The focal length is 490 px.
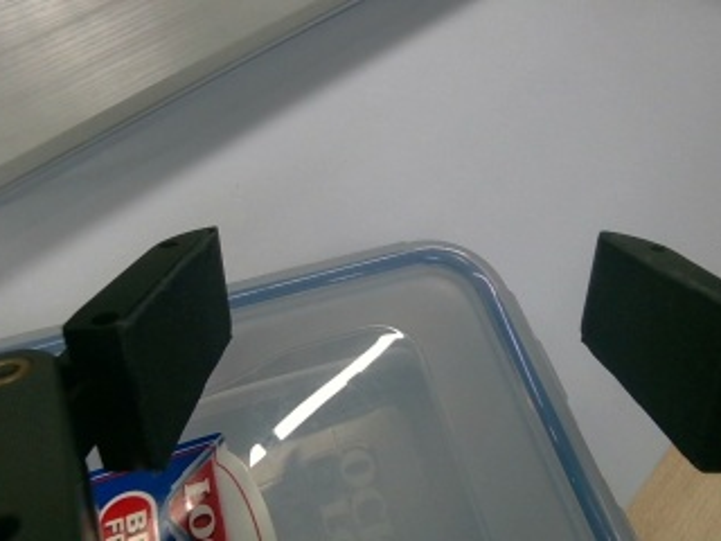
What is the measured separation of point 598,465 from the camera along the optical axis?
6.63 inches

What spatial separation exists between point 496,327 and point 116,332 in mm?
152

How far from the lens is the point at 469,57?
27.1cm

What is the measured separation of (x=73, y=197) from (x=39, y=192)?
0.049ft

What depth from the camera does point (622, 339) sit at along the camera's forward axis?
9.5 centimetres

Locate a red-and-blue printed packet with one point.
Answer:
(183, 497)

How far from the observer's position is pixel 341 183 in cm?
22.5

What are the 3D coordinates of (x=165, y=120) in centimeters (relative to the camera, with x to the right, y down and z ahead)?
(-9.4, -7.3, 23.9)

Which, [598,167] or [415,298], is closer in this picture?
[415,298]

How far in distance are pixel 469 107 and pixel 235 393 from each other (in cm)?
18.1

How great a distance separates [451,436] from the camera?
0.172 meters

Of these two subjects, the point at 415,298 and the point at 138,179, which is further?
the point at 138,179

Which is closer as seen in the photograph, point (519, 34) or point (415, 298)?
point (415, 298)

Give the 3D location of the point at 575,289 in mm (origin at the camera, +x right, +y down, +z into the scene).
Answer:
(90, 8, 203)

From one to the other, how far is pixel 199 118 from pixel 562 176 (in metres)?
0.178

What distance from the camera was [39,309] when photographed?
0.623ft

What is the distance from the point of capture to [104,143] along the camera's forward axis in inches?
9.06

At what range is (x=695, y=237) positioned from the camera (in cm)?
21.8
